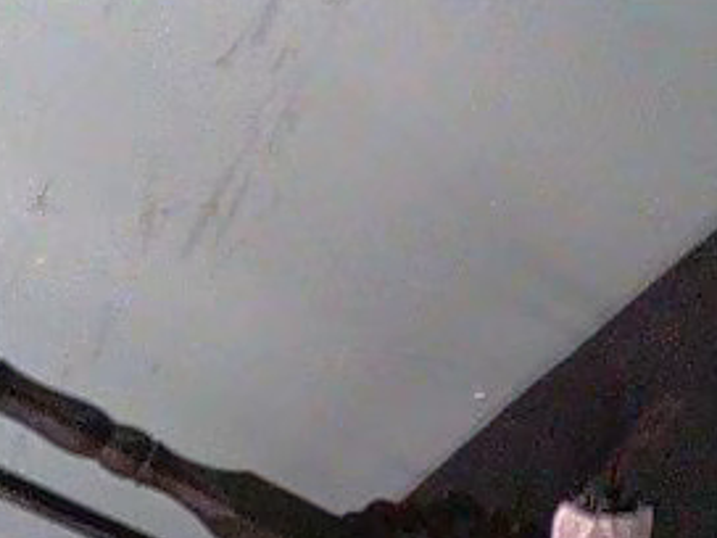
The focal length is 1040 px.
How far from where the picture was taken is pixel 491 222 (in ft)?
1.362

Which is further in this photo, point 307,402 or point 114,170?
point 307,402

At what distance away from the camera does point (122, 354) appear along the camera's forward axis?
0.506 meters

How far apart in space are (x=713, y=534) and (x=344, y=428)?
0.245 metres

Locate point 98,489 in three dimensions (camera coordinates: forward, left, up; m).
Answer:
(0.586, 0.143, -0.123)

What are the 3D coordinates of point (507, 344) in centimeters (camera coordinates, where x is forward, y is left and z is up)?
(45.9, -6.7, -3.4)

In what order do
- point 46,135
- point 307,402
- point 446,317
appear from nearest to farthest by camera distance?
point 46,135, point 446,317, point 307,402

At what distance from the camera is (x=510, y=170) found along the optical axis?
1.303 ft

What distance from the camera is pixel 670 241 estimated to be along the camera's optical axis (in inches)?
15.93

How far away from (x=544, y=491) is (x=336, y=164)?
0.153 meters

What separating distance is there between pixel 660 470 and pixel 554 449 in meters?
0.080

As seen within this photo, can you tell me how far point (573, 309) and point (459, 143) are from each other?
0.309 feet

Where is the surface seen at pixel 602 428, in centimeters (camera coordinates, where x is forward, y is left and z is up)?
(38.9, -9.4, -6.1)

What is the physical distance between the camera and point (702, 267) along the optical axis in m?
0.381

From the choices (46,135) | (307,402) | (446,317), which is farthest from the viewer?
(307,402)

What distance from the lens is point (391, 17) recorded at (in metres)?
0.365

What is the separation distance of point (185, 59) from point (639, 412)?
209mm

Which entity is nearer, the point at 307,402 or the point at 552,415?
the point at 552,415

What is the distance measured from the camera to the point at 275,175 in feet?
1.373

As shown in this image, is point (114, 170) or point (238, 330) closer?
point (114, 170)

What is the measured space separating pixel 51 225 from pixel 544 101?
0.218 meters

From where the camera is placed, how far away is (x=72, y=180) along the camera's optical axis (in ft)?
1.440

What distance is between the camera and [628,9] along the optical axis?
34.6 centimetres
